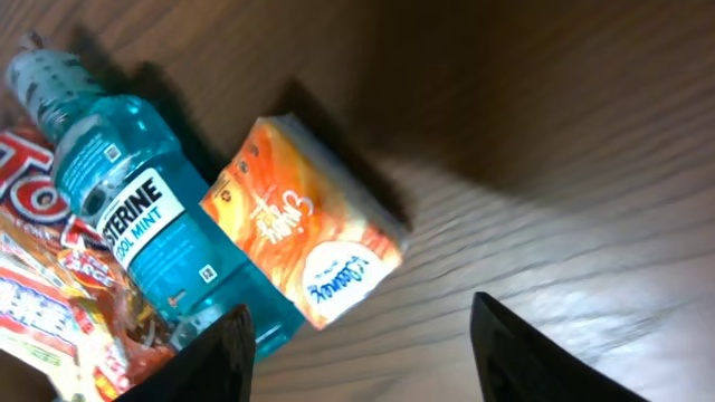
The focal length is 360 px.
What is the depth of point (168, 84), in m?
0.173
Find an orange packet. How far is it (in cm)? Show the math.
Location: (307, 236)
Edge pixels: (240, 150), (372, 289)
Size in pixels = √((372 - 240)² + (289 - 150)²) = 192 px
True size ≈ 7.0 cm
Distance from the camera = focal length × true size / size in pixels = 360 × 7.0 / 192 = 13.1 cm
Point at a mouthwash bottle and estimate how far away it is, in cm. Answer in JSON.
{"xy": [145, 223], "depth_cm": 15.2}
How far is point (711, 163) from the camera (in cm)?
10.3
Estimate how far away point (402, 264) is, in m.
0.149
